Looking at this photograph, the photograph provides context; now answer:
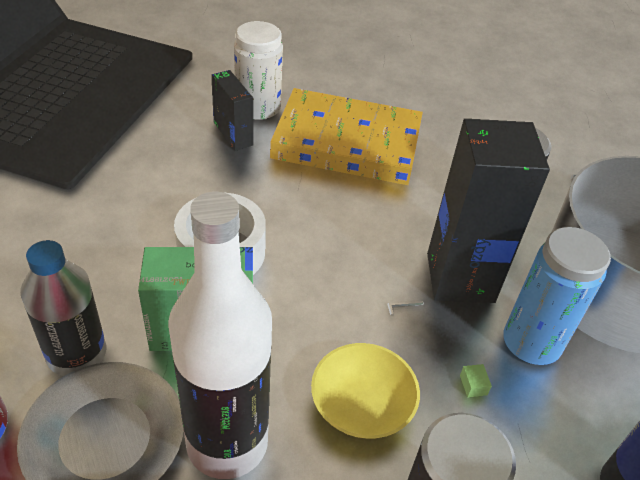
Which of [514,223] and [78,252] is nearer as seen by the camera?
[514,223]

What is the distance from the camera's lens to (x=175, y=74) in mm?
1041

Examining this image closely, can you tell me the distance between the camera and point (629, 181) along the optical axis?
82.7 cm

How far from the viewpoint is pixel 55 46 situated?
3.474ft

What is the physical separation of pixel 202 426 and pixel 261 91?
0.527 m

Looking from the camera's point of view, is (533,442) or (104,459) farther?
(533,442)

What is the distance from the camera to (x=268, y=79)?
93.8 centimetres

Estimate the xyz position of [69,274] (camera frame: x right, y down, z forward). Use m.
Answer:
(-0.221, 0.030, 0.612)

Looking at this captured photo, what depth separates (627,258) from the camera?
84.4 centimetres

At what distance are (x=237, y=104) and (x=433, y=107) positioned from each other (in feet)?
1.044

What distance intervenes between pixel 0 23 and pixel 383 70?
0.578m

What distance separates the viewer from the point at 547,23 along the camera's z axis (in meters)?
1.246

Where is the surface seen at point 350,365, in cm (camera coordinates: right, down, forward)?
(3.1, 12.7, 70.2)

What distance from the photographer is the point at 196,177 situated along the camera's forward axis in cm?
89.6

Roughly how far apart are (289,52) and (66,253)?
1.691ft

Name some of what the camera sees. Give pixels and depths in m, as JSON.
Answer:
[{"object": "jar", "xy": [260, 65], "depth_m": 0.918}, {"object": "bottle", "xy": [221, 348], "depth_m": 0.483}]

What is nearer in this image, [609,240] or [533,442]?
[533,442]

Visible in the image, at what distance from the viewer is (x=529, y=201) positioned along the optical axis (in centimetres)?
67.1
